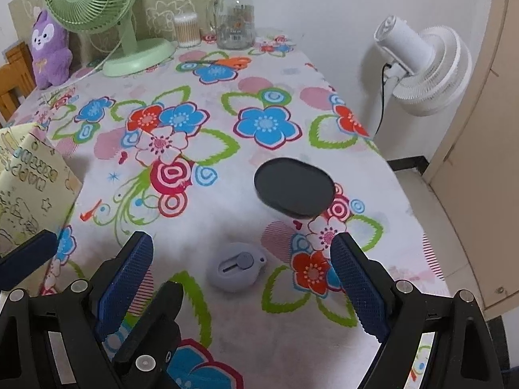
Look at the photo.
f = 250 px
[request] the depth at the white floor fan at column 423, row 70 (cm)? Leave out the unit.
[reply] 46.7
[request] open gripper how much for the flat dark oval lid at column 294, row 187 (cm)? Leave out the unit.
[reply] 7.4
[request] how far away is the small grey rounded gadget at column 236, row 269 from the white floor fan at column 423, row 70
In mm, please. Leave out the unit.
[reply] 644
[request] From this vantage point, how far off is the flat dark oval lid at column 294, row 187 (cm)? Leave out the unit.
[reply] 21.2
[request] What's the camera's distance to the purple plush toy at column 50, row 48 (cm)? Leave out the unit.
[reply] 40.9
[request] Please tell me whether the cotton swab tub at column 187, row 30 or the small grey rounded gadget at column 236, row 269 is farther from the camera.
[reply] cotton swab tub
